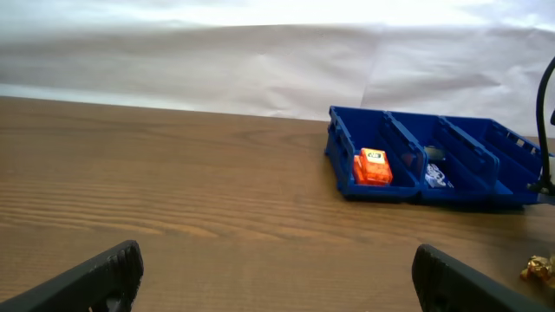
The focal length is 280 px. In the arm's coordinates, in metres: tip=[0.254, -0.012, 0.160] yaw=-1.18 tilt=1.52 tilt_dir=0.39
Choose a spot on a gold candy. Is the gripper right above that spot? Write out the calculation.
Gold candy: pixel (537, 266)
Going straight down, the gripper lands: below the image
Gap right in the image ≈ 0.301 m
Gap up in the image ≈ 0.161 m
Image right, in the arm's axes = (cos(yaw), sin(yaw)) = (cos(-1.18), sin(-1.18)) = (0.381, -0.925)
Image up, in the arm's axes = (-sin(yaw), cos(yaw)) = (0.925, 0.381)
Move = gap right * image right + gap up * image up = 0.301 * (0.381, -0.925) + 0.161 * (0.925, 0.381) = (0.264, -0.217) m
Goal = tip + move = (0.254, -0.012) + (0.264, -0.217) = (0.518, -0.229) m
Distance to move = sqrt(0.264^2 + (-0.217)^2) = 0.342 m
Lined up (within 0.02 m)? 0.342 >= 0.02, so no
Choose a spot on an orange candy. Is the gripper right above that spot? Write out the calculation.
Orange candy: pixel (374, 166)
Going straight down, the gripper lands: below the image
Gap right in the image ≈ 0.139 m
Gap up in the image ≈ 0.277 m
Image right, in the arm's axes = (cos(yaw), sin(yaw)) = (cos(-1.18), sin(-1.18)) = (0.381, -0.925)
Image up, in the arm's axes = (-sin(yaw), cos(yaw)) = (0.925, 0.381)
Move = gap right * image right + gap up * image up = 0.139 * (0.381, -0.925) + 0.277 * (0.925, 0.381) = (0.309, -0.023) m
Goal = tip + move = (0.254, -0.012) + (0.309, -0.023) = (0.563, -0.035) m
Distance to move = sqrt(0.309^2 + (-0.023)^2) = 0.310 m
Lined up (within 0.02 m)? 0.310 >= 0.02, so no
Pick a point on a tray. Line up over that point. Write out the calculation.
Tray: pixel (348, 165)
Going straight down, the gripper lands: below the image
Gap right in the image ≈ 0.097 m
Gap up in the image ≈ 0.263 m
Image right, in the arm's axes = (cos(yaw), sin(yaw)) = (cos(-1.18), sin(-1.18)) = (0.381, -0.925)
Image up, in the arm's axes = (-sin(yaw), cos(yaw)) = (0.925, 0.381)
Move = gap right * image right + gap up * image up = 0.097 * (0.381, -0.925) + 0.263 * (0.925, 0.381) = (0.280, 0.010) m
Goal = tip + move = (0.254, -0.012) + (0.280, 0.010) = (0.534, -0.002) m
Distance to move = sqrt(0.280^2 + 0.010^2) = 0.280 m
Lined up before moving (within 0.02 m)? 0.280 >= 0.02, so no
